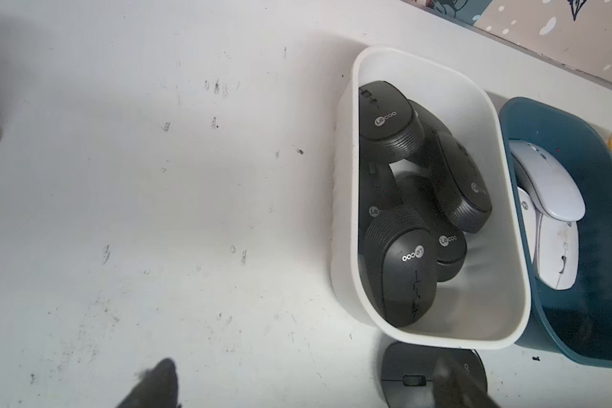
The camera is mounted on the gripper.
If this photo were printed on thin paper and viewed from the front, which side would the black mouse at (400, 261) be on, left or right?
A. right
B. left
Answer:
A. right
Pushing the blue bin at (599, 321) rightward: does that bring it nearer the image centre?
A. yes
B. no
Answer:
B. no
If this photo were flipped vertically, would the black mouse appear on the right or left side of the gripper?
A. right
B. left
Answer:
A. right
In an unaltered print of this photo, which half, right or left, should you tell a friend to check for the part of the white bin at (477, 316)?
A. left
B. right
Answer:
B. right
